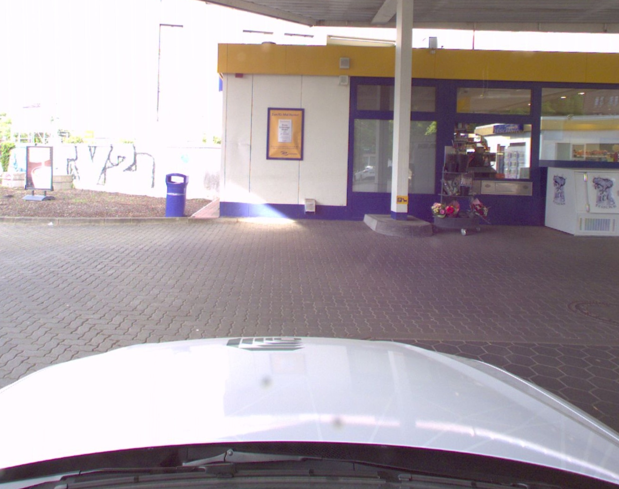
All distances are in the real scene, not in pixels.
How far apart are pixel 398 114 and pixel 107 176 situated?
40.5 ft

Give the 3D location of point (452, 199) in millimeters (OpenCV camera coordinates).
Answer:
(2662, -867, 8952)

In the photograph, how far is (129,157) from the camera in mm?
15642

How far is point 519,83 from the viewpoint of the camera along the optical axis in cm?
933

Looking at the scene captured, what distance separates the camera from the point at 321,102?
9067mm

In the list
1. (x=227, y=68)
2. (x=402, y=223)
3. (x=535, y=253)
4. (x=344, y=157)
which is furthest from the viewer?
(x=344, y=157)

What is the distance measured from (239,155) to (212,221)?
1.44 meters

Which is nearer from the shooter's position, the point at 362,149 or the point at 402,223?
the point at 402,223

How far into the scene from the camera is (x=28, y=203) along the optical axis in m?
11.4

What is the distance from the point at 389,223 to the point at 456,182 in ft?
5.41

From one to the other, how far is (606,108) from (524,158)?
5.46 metres

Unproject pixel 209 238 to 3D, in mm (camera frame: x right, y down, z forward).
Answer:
(-1706, -105, 7679)

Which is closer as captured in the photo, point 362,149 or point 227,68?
point 227,68

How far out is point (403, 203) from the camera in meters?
8.62

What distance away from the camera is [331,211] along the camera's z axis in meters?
9.49

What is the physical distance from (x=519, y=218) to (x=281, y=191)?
191 inches

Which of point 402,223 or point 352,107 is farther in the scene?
point 352,107

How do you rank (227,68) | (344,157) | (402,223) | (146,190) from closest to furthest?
(402,223) < (227,68) < (344,157) < (146,190)

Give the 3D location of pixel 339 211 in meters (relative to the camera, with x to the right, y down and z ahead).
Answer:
(0.59, -0.69, 9.51)

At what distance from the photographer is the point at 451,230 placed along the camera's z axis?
8.79m

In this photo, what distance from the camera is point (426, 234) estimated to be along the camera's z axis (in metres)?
8.24

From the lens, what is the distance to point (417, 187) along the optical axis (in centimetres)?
961

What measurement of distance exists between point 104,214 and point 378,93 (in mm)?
6430
